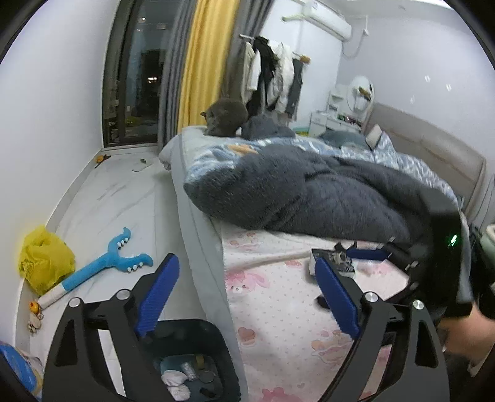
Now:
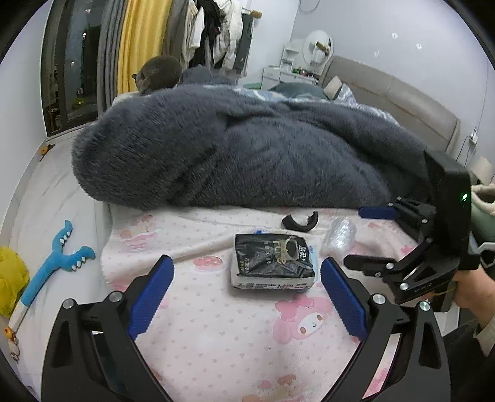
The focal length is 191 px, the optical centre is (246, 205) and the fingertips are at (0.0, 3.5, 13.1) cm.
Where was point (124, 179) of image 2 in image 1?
[247, 206]
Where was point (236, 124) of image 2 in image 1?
[309, 179]
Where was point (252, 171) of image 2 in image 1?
[320, 212]
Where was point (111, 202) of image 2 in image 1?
[226, 220]
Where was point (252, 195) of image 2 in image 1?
[318, 228]
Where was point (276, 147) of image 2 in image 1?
[333, 197]
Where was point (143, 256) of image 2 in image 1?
[255, 255]
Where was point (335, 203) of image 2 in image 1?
[368, 237]
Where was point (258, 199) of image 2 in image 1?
[321, 231]
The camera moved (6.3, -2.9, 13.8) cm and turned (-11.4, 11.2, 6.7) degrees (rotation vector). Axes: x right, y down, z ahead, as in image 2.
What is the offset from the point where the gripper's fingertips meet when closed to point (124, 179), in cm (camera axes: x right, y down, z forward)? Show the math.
Match in image 1: (247, 206)
Lens distortion: too large to triangulate
Depth by eye ~ 16.7 cm
Right of the camera ~ -12.6 cm
Down from the camera ~ -2.7 cm
From the fingertips = (right, down, depth) - fingertips = (-12.6, -2.7, 16.7) - (0.0, 3.5, 13.1) = (-12.6, -6.2, 3.6) cm
Between the fingers? no
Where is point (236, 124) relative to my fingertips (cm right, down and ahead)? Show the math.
Match in image 1: (309, 179)
Lens distortion: too large to triangulate
Depth by eye ~ 26.6 cm
Right of the camera ~ -1.5 cm
Down from the camera ~ -12.1 cm
From the fingertips = (right, down, depth) - fingertips = (-1.5, -12.1, 26.6) - (0.0, 3.5, 13.1) = (-1.5, -15.6, 13.5) cm
Between the fingers? no
